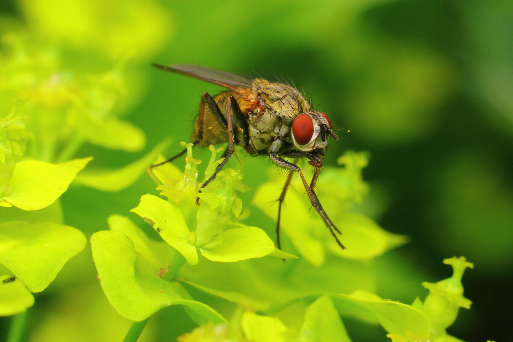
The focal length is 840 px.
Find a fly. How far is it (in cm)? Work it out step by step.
Location: (262, 127)
Endpoints: (154, 64), (343, 247)
Apparent span = √((343 - 154)² + (247 - 64)²) = 263 px
Physical span ≈ 1.4 cm
Distance from the camera = focal length · physical span / apparent span = 840 · 1.4 / 263 = 4.5 cm
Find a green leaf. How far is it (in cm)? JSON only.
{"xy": [138, 281], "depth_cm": 3.4}
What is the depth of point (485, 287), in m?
0.05
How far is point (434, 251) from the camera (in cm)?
5.5
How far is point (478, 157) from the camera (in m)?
0.06
